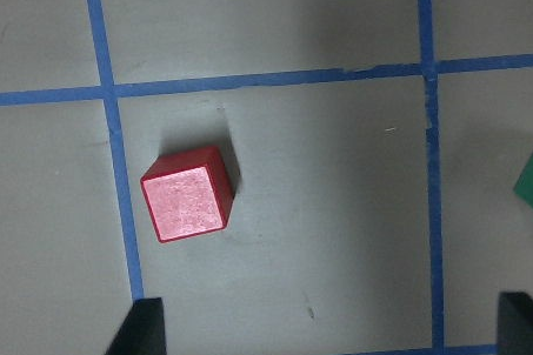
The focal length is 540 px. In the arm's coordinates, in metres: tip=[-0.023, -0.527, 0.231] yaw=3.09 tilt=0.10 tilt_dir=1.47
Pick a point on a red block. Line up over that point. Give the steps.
Red block: pixel (188, 192)
Where the gripper would land: (302, 122)
Error right in the picture ≈ -0.078 m
Error up in the picture ≈ -0.037 m
Picture right, in the arm's axes = (cos(yaw), sin(yaw)) = (cos(3.09), sin(3.09)) = (-0.999, 0.052)
Picture up, in the arm's axes = (-sin(yaw), cos(yaw)) = (-0.052, -0.999)
Move = error right × picture right + error up × picture up = -0.078 × (-0.999, 0.052) + (-0.037) × (-0.052, -0.999) = (0.080, 0.033) m
Goal = tip + move = (-0.023, -0.527) + (0.080, 0.033) = (0.057, -0.494) m
Distance to move = √(0.080² + 0.033²) = 0.087 m
Lined up before the move (within 0.02 m)? 0.087 ≥ 0.02, so no
